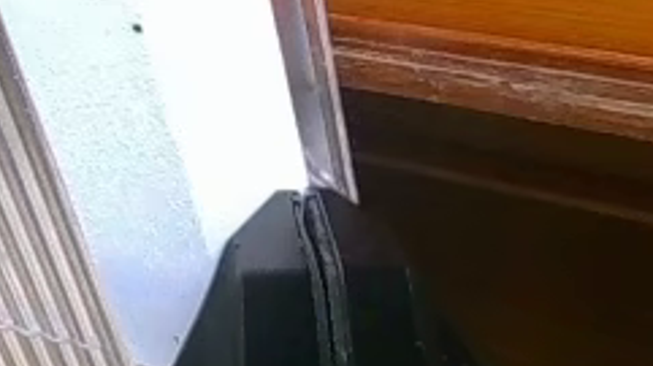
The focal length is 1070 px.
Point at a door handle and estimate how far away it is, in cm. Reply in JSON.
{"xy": [150, 71], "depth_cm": 9.4}
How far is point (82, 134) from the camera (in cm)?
10.4
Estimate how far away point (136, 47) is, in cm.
9.4
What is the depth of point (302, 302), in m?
0.09
